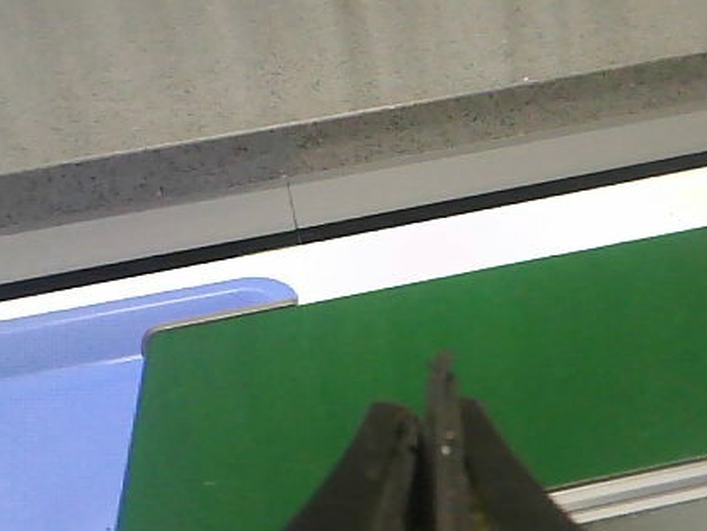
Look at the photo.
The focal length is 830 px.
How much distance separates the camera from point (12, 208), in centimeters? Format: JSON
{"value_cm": 58}
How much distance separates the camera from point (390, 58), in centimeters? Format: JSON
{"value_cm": 65}
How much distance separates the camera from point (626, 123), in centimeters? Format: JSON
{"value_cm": 60}
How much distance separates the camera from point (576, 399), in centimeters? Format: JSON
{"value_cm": 35}
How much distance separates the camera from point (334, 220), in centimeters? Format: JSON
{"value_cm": 62}
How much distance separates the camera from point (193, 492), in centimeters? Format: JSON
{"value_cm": 34}
